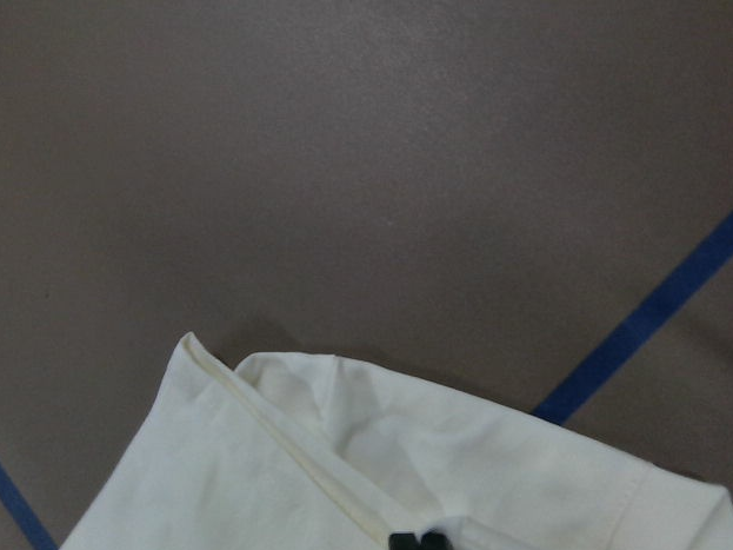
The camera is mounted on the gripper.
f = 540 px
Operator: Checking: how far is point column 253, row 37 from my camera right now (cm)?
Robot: Around 23.7 centimetres.
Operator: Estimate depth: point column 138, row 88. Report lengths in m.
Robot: Looks like 0.251 metres.
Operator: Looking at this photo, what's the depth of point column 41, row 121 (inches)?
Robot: Somewhere near 10.4 inches.
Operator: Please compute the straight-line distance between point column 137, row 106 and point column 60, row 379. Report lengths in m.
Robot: Around 0.129 metres.
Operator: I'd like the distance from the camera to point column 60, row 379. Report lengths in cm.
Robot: Its depth is about 24.8 centimetres.
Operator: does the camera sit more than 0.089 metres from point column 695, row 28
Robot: Yes
